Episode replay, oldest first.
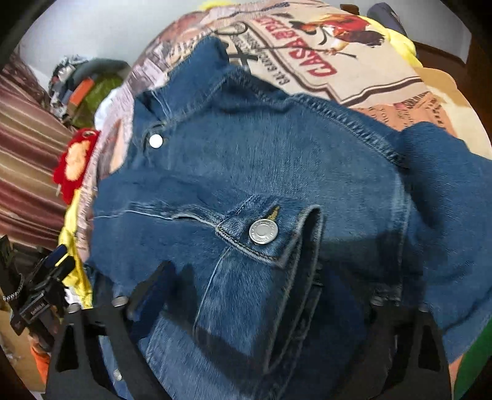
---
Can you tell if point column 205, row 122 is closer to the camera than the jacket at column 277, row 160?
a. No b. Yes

a

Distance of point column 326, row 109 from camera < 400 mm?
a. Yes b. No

a

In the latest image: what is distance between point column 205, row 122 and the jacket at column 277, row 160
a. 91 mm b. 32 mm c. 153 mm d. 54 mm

a

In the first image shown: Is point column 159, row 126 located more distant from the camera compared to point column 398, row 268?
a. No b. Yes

b

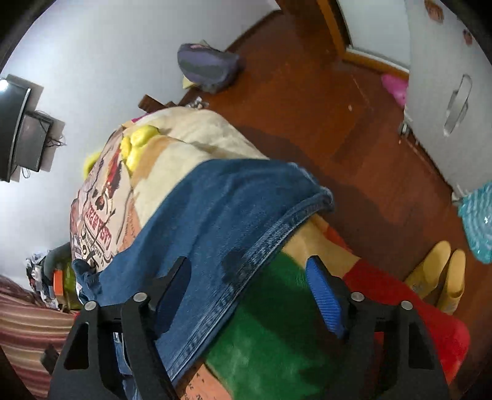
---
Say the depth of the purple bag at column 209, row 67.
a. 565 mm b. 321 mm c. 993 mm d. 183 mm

c

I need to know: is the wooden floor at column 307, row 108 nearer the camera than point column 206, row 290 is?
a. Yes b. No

b

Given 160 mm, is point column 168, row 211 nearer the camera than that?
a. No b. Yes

a

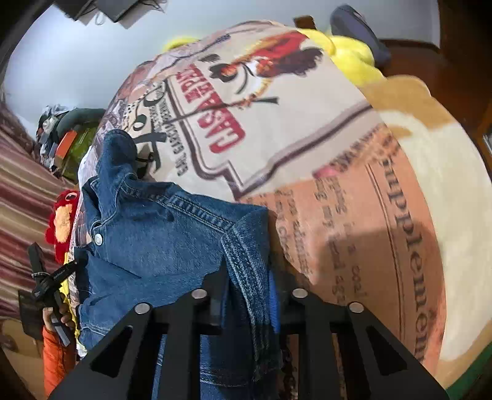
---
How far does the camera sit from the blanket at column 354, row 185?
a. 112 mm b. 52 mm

a

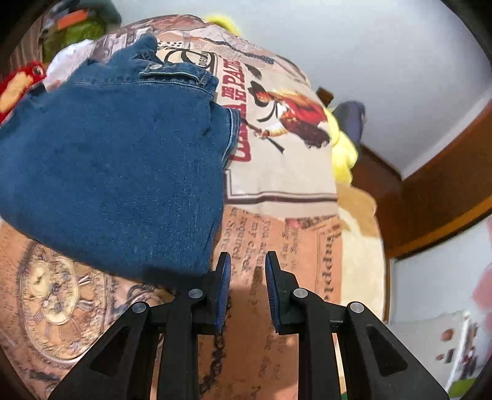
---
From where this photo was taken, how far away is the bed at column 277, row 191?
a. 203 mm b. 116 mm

a

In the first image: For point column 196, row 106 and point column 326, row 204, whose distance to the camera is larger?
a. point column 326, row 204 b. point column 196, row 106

b

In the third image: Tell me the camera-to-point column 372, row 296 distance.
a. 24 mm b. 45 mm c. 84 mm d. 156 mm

c

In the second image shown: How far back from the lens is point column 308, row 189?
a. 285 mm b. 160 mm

b

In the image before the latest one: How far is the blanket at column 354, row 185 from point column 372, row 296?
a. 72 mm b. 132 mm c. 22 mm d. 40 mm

a

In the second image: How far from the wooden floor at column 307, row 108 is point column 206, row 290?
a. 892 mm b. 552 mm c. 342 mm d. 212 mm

a

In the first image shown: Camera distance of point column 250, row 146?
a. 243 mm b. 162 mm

b

